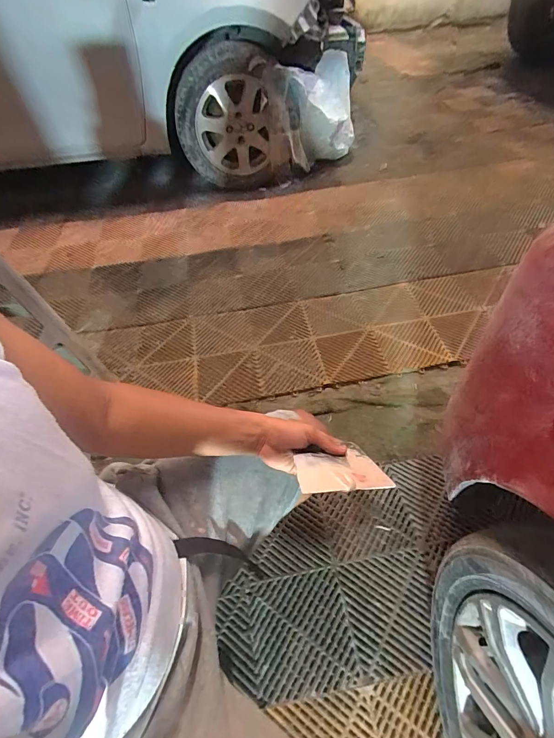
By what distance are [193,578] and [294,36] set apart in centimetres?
189.5

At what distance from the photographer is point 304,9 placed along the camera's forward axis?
1424mm

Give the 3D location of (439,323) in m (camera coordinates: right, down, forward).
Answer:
(0.551, -0.154, 1.232)

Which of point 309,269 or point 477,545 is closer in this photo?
point 477,545

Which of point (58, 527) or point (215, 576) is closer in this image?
point (58, 527)

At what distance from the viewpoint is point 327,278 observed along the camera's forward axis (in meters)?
1.420

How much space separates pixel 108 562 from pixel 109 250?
1512 millimetres

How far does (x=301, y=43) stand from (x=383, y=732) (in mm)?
2151

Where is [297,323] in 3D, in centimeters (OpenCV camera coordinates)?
(7.2, -16.0, 127.5)

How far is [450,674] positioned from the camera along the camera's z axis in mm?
603

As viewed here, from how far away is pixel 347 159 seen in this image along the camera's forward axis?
6.321ft

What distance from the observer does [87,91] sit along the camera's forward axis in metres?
1.483

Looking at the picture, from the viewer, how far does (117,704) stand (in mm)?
332

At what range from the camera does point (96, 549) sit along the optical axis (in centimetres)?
34.1

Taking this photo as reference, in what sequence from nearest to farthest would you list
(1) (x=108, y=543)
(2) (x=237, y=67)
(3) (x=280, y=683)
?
(1) (x=108, y=543), (3) (x=280, y=683), (2) (x=237, y=67)

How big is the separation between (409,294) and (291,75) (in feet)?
3.386

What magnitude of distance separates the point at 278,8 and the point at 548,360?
5.416 feet

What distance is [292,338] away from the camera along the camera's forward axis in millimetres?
1224

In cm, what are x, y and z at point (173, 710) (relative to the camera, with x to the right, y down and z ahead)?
(-11.3, 37.6, 40.0)

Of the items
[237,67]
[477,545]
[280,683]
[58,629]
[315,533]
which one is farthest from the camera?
[237,67]

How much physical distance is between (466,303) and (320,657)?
111.6 centimetres

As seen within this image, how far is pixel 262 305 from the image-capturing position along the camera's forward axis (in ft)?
4.403

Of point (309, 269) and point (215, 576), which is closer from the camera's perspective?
point (215, 576)
